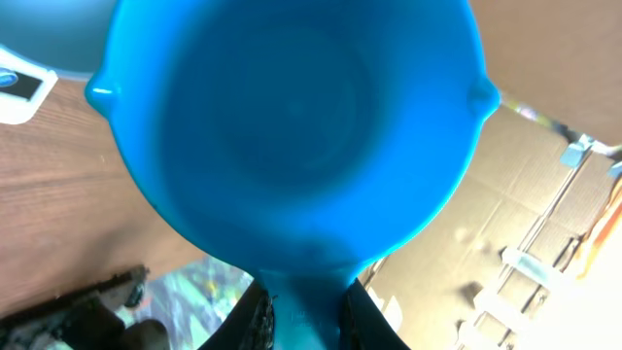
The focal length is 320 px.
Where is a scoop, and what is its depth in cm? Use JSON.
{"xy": [296, 111], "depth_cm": 11.3}
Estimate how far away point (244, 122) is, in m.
0.110
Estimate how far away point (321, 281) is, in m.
0.076
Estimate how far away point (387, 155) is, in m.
0.103
